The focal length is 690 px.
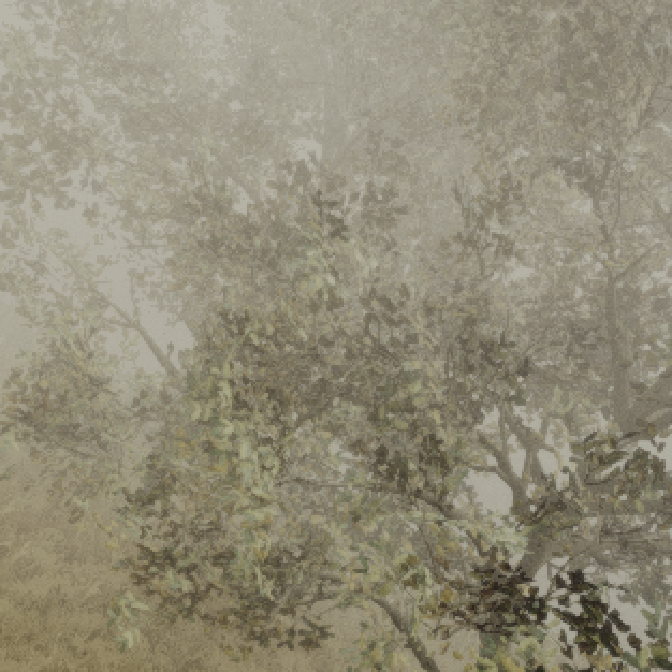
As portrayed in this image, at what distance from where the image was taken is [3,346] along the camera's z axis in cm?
2546

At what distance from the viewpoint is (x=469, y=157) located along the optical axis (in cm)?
1393

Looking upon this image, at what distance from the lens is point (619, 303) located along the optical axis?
9.30 meters

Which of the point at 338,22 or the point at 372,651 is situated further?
the point at 338,22

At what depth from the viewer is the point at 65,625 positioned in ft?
26.0

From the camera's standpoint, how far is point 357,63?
12866 mm

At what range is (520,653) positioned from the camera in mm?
5277

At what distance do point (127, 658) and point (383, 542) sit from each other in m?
4.34

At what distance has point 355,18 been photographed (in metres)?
10.7

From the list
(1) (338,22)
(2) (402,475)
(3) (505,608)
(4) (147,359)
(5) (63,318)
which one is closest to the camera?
(3) (505,608)

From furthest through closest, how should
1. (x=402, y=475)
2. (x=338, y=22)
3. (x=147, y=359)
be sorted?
(x=147, y=359) → (x=338, y=22) → (x=402, y=475)

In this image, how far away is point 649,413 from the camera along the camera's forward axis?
809cm

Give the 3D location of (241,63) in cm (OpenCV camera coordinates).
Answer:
(-218, -643, 1656)

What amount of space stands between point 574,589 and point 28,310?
11460 millimetres

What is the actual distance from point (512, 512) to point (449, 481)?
2.25 feet

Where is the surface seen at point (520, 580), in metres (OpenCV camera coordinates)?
(1.25, 1.65, 4.51)

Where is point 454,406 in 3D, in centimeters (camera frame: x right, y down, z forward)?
(123, 74, 699)

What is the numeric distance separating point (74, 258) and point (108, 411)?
4.71 m

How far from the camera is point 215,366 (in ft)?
21.4

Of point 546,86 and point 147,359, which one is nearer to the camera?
point 546,86

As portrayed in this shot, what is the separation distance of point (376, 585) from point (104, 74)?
9.28 meters

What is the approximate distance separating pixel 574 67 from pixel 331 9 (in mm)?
4412

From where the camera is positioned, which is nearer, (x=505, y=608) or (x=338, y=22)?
(x=505, y=608)
